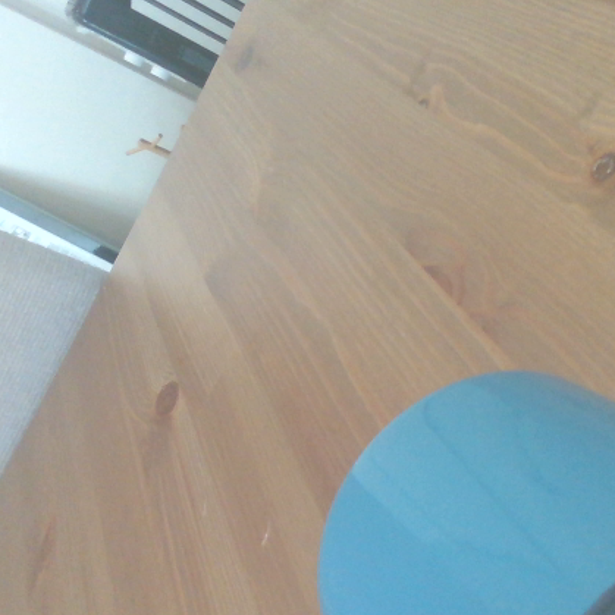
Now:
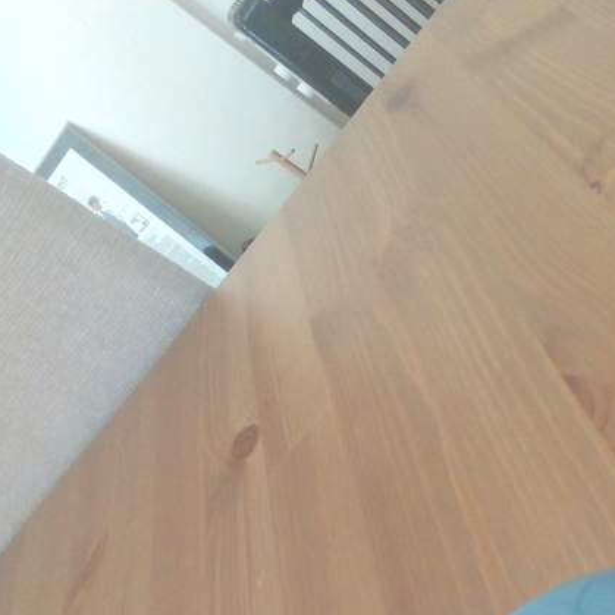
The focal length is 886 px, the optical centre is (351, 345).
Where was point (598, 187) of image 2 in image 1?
[425, 103]
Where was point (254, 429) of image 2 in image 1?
[173, 385]
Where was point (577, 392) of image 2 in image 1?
[436, 278]
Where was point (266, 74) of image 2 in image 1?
[117, 63]
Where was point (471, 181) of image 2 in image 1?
[322, 120]
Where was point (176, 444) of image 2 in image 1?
[103, 418]
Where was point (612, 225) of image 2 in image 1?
[442, 132]
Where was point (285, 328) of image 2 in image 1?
[182, 289]
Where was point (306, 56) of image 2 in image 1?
[153, 39]
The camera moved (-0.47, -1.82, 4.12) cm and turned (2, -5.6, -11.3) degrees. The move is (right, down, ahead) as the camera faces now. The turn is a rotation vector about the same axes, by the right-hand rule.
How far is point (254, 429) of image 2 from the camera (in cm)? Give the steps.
Same point in image 1: (173, 385)
Lens distortion: small
With the camera's turn undone = (173, 385) rotated by (-2, 5.6, 11.3) degrees = (254, 388)
Parallax in y = 388 − 429 = -41 px
Pixels from centre = 388 − 345 = 43 px
Depth = (focal length × move down − pixels from centre × move ahead) / parallax = (886 × (-1.82) − 43 × 4.12) / (-41) = (-1612.52 − 177.16) / (-41) = -1789.68 / (-41) = 43.7 cm
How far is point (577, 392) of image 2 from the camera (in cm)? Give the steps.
Same point in image 1: (436, 278)
Lens distortion: small
With the camera's turn undone = (436, 278) rotated by (-2, 5.6, 11.3) degrees = (532, 335)
Parallax in y = 335 − 392 = -57 px
Pixels from centre = 335 − 345 = -10 px
Depth = (focal length × move down − pixels from centre × move ahead) / parallax = (886 × (-1.82) − (-10) × 4.12) / (-57) = (-1612.52 − (-41.2)) / (-57) = -1571.32 / (-57) = 27.6 cm
